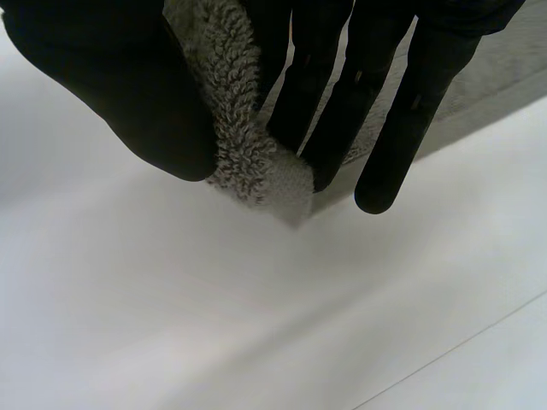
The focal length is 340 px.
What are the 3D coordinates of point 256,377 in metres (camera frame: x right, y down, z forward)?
(-0.010, 0.134, 0.255)

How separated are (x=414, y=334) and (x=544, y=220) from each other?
142mm

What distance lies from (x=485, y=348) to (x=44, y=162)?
0.375m

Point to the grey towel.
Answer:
[244, 145]

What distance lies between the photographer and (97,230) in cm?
24.3

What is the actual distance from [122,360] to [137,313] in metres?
0.038

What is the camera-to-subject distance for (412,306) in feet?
0.873

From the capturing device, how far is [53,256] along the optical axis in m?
0.242

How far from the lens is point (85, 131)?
0.245 metres

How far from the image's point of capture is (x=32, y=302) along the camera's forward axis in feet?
0.789

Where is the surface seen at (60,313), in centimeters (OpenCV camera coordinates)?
(-15.2, 8.0, 24.1)

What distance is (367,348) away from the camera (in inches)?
10.40

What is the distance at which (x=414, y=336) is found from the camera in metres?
0.268

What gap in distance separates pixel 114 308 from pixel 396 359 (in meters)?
0.220

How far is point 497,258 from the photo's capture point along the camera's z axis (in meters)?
0.270

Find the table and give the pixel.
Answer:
(171, 325)
